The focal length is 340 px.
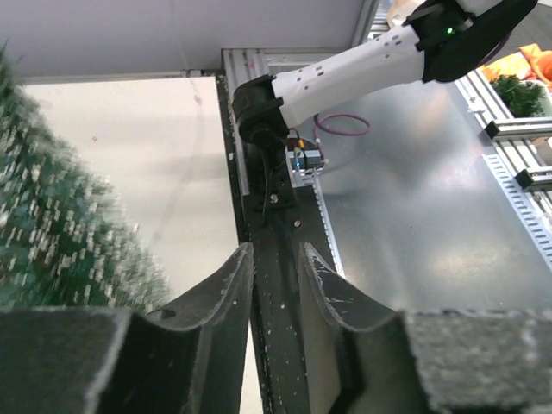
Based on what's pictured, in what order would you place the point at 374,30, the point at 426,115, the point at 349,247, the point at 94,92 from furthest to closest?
the point at 374,30 > the point at 426,115 > the point at 94,92 > the point at 349,247

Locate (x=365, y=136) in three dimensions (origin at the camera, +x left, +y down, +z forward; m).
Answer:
(-0.164, -0.139, 0.640)

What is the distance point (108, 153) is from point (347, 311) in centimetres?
58.9

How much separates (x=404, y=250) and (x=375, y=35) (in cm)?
57.2

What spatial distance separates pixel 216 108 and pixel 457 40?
419mm

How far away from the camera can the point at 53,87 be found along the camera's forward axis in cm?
63.2

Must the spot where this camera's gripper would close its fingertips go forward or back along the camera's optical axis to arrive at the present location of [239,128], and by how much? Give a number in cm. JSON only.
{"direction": "forward", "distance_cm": 31.3}

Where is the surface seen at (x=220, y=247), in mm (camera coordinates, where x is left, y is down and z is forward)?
(87, 57, 500)

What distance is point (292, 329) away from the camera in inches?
17.58

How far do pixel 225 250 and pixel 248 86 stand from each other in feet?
0.778

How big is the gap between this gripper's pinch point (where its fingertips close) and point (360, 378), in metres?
0.103

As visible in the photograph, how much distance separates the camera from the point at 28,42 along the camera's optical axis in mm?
642

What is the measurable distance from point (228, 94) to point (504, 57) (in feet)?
7.001

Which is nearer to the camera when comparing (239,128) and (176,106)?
(239,128)

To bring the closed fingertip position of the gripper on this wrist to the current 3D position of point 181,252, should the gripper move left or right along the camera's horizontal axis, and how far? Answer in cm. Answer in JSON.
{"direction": "left", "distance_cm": 14.0}

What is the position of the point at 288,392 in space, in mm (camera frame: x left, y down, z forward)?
(-12, 223, 408)

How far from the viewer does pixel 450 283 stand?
50.3cm

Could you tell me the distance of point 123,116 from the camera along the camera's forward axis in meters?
0.612

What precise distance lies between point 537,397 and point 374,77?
45.2 cm

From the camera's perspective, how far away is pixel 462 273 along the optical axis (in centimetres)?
51.2

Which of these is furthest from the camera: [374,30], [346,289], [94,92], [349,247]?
[374,30]

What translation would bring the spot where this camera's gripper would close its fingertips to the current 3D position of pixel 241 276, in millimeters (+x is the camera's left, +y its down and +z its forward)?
(10, 3, -44)

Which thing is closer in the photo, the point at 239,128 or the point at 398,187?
the point at 239,128

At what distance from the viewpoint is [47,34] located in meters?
0.636

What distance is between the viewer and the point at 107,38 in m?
0.660

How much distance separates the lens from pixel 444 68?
41.7 centimetres

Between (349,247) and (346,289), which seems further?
(349,247)
